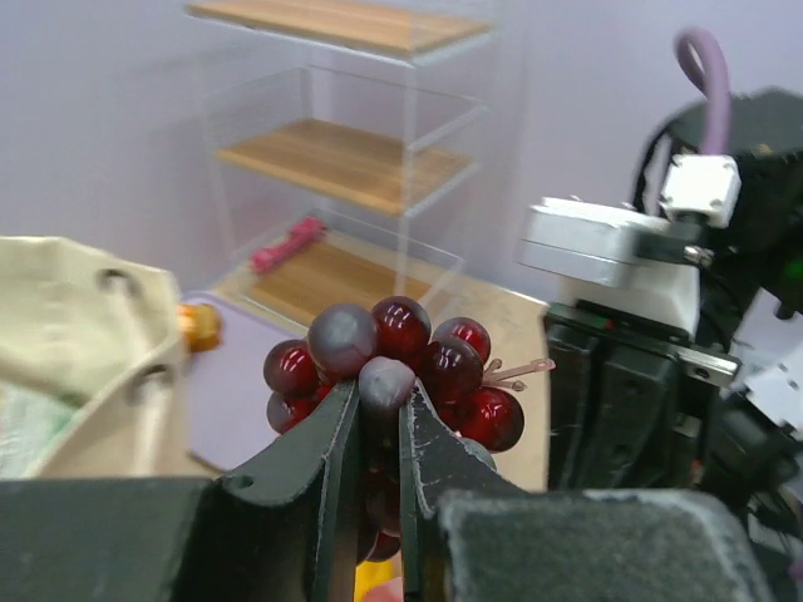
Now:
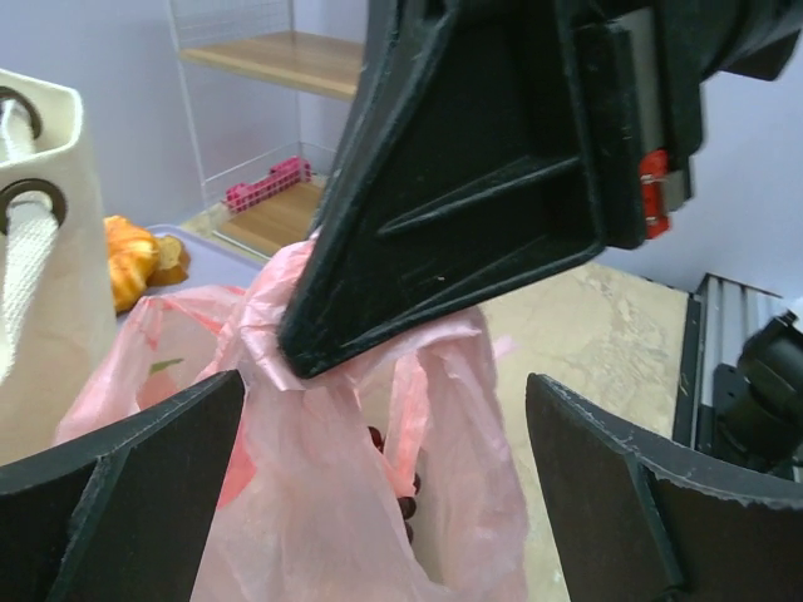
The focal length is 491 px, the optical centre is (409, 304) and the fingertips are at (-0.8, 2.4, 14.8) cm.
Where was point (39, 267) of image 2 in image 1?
[160, 423]
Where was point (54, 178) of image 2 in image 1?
[165, 361]
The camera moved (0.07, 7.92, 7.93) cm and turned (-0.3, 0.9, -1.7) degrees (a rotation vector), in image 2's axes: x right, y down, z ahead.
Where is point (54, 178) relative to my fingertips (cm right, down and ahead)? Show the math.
Same point in image 1: (165, 361)
Lens distortion: small
Without the rotation = (165, 361) rotated by (0.3, -0.9, 1.7) degrees = (154, 351)
Shift in y = 351 − 178 = 173 px
Pixels from centre = 351 − 304 = 47 px
Depth = (focal length × move down − pixels from centre × move ahead) ÷ shift = (491 × 7.92 − 47 × 7.93) ÷ 173 = (3888.72 − 372.71) ÷ 173 = 3516.01 ÷ 173 = 20.3 cm
Right of the camera ≈ -14.9 cm
Down from the camera ≈ -5.3 cm
From the fingertips = (right, down, depth) − fingertips = (-14.9, -5.3, 20.3) − (-0.8, 2.4, 14.8) = (-14.1, -7.7, 5.5) cm
Would closing now pinch that exact spot? no
